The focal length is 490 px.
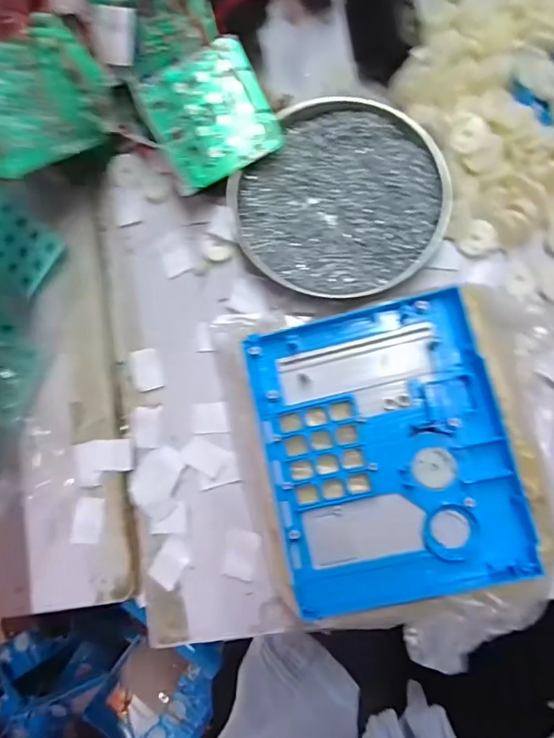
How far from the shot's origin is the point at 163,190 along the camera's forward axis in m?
0.357

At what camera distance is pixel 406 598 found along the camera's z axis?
0.900 feet

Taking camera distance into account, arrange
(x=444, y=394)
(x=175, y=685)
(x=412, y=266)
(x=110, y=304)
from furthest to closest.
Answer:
1. (x=175, y=685)
2. (x=110, y=304)
3. (x=412, y=266)
4. (x=444, y=394)

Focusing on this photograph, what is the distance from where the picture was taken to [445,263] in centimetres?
32.8

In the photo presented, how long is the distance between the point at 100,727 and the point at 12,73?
681mm

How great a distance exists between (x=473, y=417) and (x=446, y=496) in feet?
0.155

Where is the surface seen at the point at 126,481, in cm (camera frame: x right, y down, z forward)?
(-10.1, 7.6, 33.1)

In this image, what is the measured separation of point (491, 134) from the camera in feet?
0.991

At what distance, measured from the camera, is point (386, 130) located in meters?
0.328

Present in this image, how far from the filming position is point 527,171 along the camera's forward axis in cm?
30.6

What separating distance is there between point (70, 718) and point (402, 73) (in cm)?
81.8

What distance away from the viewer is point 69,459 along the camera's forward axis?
1.094ft

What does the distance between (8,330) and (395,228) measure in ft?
0.900

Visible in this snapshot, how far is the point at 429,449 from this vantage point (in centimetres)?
28.6

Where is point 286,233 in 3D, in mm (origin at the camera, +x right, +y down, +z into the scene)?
(7, -92, 333)

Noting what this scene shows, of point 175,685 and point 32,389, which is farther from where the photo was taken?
point 175,685

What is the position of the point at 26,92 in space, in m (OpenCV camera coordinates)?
(-0.150, -0.166, 0.294)

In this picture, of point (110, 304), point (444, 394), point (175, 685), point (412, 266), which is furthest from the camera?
point (175, 685)

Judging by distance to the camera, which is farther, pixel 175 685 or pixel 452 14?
pixel 175 685

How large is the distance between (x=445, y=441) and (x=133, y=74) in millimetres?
296

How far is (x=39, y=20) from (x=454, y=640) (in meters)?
0.442

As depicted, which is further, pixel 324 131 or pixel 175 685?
pixel 175 685

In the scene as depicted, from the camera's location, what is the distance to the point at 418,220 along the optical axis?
31.6cm
